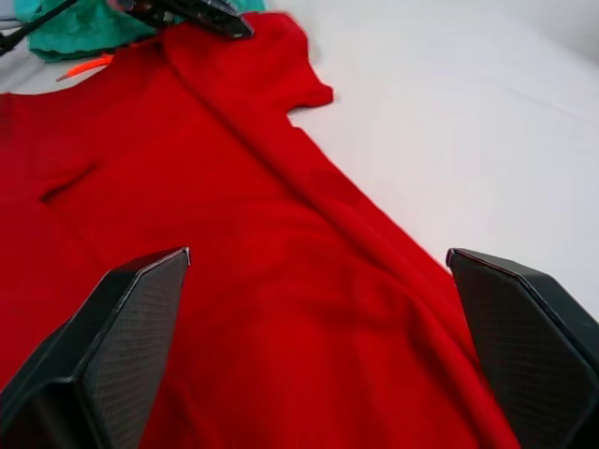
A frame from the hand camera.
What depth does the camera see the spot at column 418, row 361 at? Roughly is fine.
17 cm

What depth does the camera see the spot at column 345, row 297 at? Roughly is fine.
19 cm

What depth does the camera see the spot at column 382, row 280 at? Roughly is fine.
19 cm

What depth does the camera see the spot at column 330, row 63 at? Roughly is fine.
35 cm

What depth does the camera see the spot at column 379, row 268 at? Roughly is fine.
20 cm

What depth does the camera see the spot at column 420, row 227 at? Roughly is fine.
22 cm

